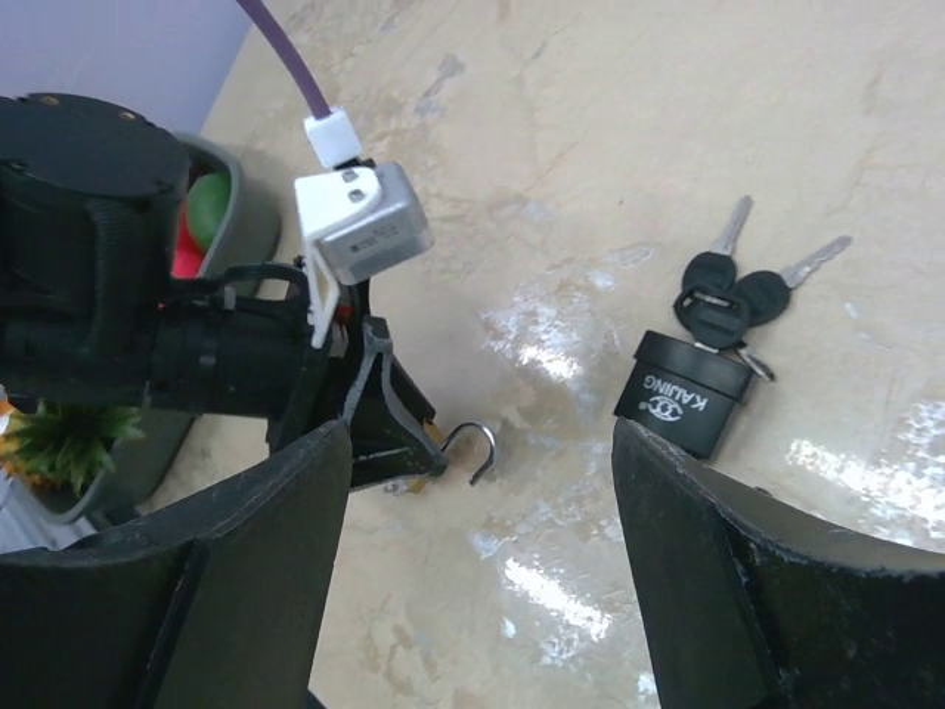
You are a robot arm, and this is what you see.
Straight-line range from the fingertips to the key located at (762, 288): 20.4 centimeters.
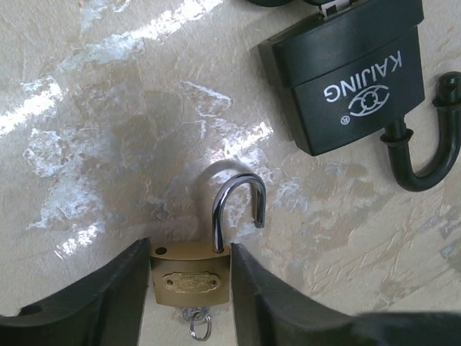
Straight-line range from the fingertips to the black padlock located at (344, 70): 9.7 centimeters.
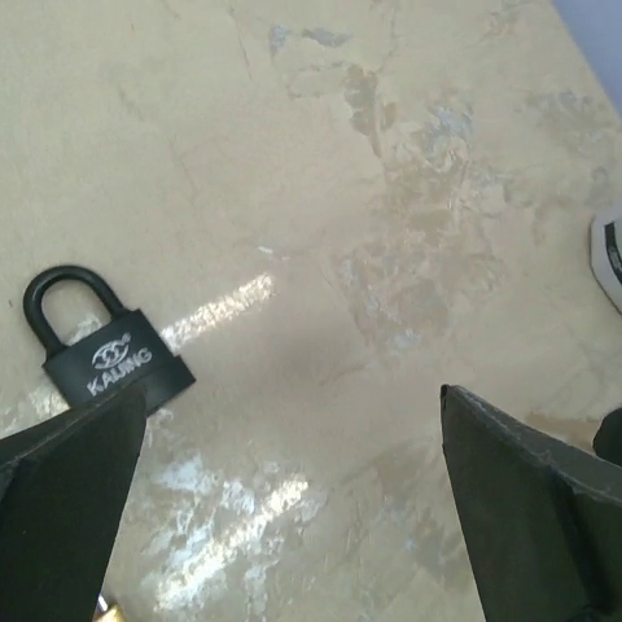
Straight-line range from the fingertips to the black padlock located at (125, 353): 12.5 centimeters.
